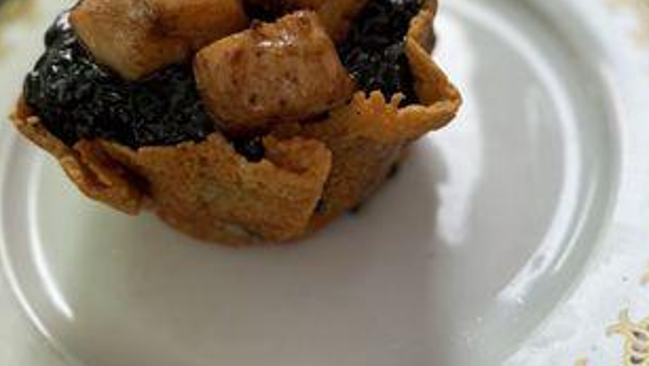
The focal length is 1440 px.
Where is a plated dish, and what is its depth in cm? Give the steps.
Location: (242, 66)
Edges: (13, 117), (432, 24)
Apparent span = sqrt((432 - 13)^2 + (117 - 24)^2) = 429 px
Actual span ≈ 10.9 cm
Depth = focal length * actual span / apparent span = 1440 * 10.9 / 429 = 36.6 cm
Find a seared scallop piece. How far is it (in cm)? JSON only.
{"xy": [159, 11], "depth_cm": 35.2}
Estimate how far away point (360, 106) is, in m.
0.355
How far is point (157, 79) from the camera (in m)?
0.364
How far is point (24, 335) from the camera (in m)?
0.369
